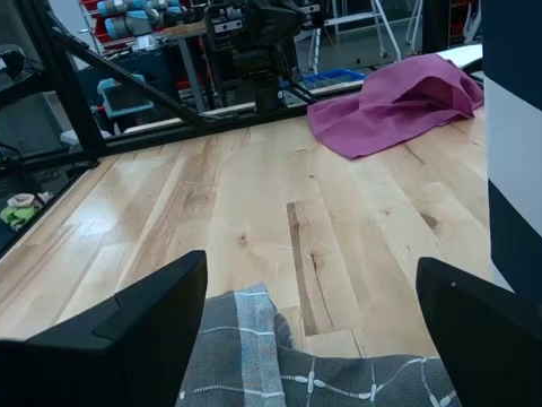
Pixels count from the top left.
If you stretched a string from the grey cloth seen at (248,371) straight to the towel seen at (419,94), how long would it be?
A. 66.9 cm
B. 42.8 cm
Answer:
B
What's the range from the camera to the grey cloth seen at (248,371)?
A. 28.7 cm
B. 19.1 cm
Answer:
B
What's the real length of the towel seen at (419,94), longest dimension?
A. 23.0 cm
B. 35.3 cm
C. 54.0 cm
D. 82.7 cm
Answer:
A
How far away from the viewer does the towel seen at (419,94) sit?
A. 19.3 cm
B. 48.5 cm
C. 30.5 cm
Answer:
B
